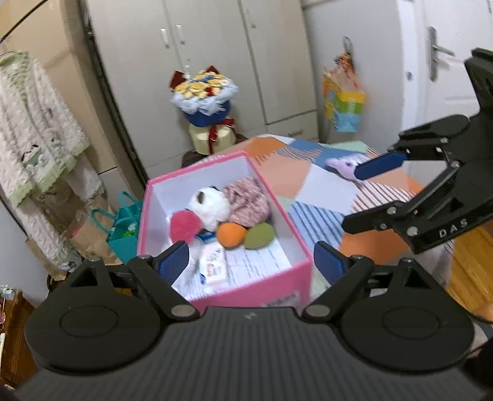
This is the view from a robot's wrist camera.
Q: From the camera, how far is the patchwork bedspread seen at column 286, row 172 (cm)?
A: Approximately 53.3 cm.
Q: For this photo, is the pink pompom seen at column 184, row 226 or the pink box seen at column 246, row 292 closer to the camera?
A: The pink box.
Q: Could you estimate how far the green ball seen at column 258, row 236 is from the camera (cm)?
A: Approximately 37.5 cm.
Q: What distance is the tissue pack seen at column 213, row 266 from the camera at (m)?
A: Approximately 0.345 m.
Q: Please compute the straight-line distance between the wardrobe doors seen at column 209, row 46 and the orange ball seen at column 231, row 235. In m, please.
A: Approximately 0.942 m.
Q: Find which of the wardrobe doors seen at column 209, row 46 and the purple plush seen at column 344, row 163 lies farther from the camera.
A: The wardrobe doors.
